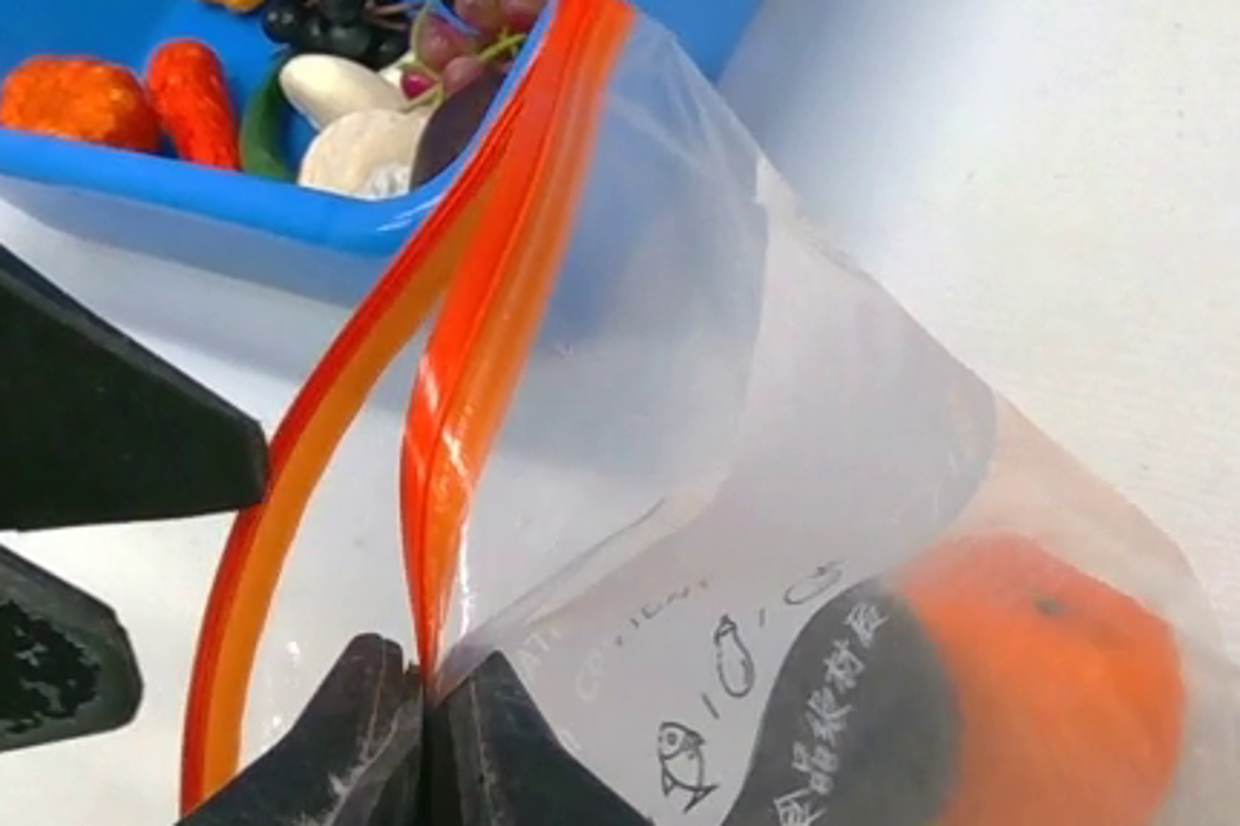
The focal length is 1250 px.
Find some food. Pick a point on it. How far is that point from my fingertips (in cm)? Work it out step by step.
Where the fingertips would meet: pixel (427, 674), depth ~ 14.9 cm
Food: pixel (73, 96), depth ~ 56.5 cm
Forward = object depth - fingertip depth = 56.5 - 14.9 = 41.6 cm
Right of the fingertips ~ -16.9 cm
Down from the fingertips ~ -21.2 cm
Straight-line distance = sqrt(forward**2 + right**2 + down**2) = sqrt(41.6**2 + (-16.9)**2 + (-21.2)**2) = 49.7 cm
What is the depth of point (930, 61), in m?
0.436
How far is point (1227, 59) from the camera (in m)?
0.386
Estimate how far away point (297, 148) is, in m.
0.563
